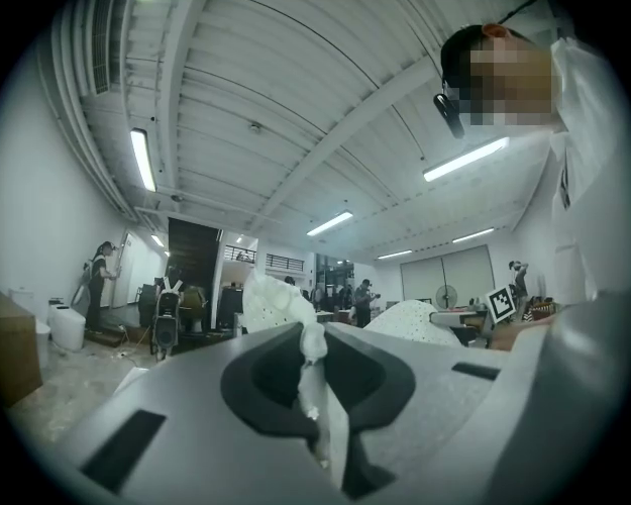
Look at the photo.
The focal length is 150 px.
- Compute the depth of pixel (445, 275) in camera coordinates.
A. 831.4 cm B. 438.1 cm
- B
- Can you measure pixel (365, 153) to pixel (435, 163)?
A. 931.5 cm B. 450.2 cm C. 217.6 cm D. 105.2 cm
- D
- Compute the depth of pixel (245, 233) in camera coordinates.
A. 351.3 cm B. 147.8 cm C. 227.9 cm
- A
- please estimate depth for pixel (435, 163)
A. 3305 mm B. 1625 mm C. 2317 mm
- B
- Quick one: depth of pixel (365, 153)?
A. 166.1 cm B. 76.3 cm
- A
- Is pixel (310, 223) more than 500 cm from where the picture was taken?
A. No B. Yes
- A
